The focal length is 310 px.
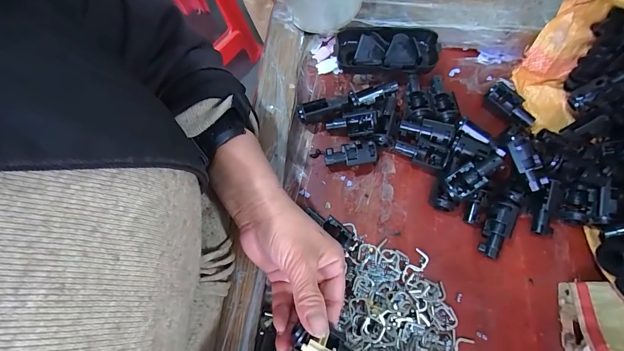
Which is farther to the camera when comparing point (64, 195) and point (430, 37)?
point (430, 37)

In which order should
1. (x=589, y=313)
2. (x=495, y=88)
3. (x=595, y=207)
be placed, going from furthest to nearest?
(x=495, y=88) → (x=595, y=207) → (x=589, y=313)

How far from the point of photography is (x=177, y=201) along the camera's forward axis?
0.161m

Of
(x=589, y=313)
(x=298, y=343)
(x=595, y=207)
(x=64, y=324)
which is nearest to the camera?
(x=64, y=324)

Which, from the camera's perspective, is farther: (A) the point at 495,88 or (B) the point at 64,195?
(A) the point at 495,88

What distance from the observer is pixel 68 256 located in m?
0.117

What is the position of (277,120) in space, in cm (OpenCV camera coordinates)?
(-3.6, -5.8, 32.5)

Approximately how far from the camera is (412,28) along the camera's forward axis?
13.48 inches

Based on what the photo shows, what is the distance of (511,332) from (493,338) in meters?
0.017

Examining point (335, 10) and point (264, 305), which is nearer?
point (264, 305)

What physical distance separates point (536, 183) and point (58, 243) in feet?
1.126

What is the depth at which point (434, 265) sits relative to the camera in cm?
29.0

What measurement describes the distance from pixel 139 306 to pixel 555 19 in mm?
423

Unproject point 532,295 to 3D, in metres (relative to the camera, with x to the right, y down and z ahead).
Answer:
(0.201, 0.109, 0.283)

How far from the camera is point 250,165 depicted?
245 mm

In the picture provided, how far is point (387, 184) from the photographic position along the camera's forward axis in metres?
0.318

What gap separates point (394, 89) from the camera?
329 millimetres

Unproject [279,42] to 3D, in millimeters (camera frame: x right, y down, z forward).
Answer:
(-36, -148, 345)

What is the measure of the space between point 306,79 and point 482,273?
26.9 cm

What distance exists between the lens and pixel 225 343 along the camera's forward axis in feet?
0.869

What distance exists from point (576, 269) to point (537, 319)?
6.1 centimetres

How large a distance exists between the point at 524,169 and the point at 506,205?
3.6 centimetres

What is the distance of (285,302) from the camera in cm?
24.3
